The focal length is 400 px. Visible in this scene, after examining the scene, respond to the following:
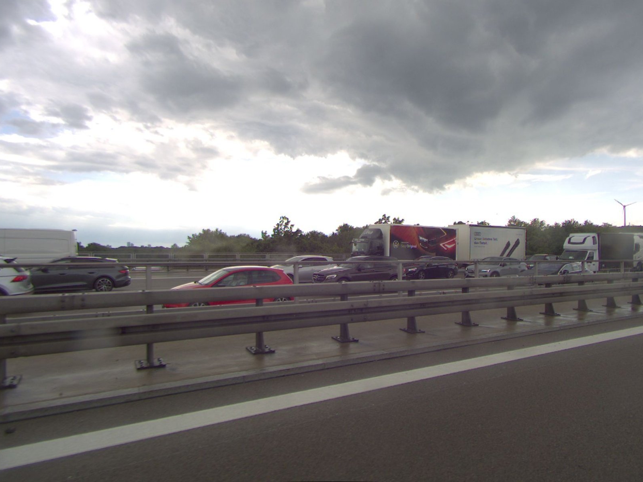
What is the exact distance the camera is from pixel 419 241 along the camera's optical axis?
30653mm

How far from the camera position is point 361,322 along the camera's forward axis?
6.65 metres

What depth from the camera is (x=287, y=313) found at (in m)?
5.15

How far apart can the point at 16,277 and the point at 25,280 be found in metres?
0.22

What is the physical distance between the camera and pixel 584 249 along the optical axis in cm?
2790

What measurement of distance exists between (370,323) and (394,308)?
717 millimetres

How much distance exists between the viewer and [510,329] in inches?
261

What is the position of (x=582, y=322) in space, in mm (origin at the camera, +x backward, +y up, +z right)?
(-7498, -1521, 5064)

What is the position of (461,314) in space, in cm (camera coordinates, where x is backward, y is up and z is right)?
(-719, -130, 258)

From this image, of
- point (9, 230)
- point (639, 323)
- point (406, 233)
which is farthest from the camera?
point (406, 233)

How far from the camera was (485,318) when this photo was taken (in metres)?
7.27

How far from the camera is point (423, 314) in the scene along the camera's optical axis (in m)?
7.55

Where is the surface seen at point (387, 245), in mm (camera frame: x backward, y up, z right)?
(-29403, -315, 4945)

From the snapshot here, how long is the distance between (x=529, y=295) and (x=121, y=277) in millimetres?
15619

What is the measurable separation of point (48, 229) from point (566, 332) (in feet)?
68.5

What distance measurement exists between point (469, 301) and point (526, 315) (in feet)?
6.47

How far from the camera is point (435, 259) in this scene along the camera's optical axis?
28.9 feet

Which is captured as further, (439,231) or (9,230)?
(439,231)

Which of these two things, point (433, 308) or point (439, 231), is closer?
point (433, 308)

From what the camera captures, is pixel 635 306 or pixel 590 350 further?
pixel 635 306

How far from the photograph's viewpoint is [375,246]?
28.2m

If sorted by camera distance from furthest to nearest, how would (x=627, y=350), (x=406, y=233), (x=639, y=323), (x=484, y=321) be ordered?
(x=406, y=233), (x=639, y=323), (x=484, y=321), (x=627, y=350)

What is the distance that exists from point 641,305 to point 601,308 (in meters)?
1.25
